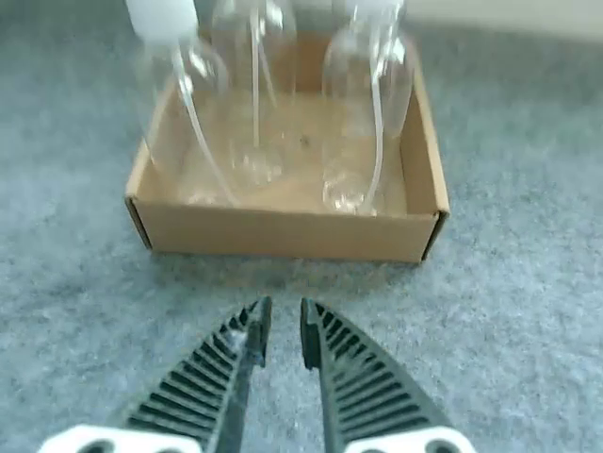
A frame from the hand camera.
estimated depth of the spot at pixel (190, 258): 228 mm
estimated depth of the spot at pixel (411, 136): 258 mm
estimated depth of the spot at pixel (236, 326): 108 mm
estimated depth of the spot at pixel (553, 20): 380 mm
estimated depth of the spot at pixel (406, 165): 262 mm
